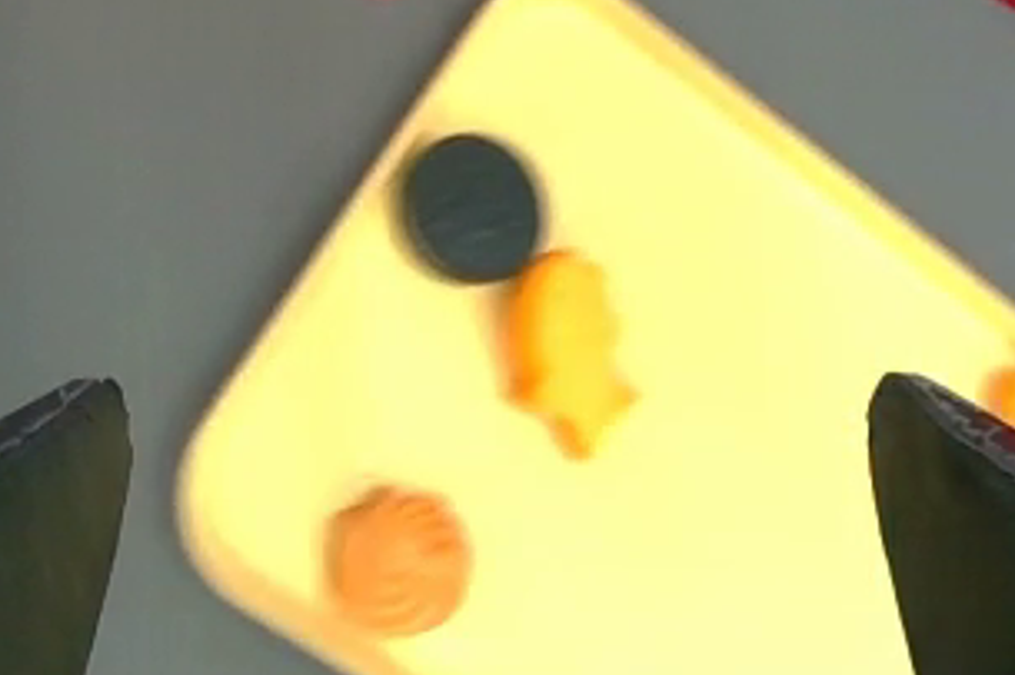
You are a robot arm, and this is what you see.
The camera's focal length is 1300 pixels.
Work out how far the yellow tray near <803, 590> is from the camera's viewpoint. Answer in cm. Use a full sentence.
The yellow tray near <803, 590> sits 41.9cm from the camera.
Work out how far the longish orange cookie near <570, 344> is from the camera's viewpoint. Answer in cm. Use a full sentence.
The longish orange cookie near <570, 344> sits 38.8cm from the camera.
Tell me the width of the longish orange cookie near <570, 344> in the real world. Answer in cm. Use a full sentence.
The true width of the longish orange cookie near <570, 344> is 3.5cm.
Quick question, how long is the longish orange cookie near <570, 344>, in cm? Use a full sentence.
Measured along its longest side, the longish orange cookie near <570, 344> is about 6.1cm.
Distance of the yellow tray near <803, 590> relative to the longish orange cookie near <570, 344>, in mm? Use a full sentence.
The segment joining the longish orange cookie near <570, 344> and the yellow tray near <803, 590> has a length of 117mm.
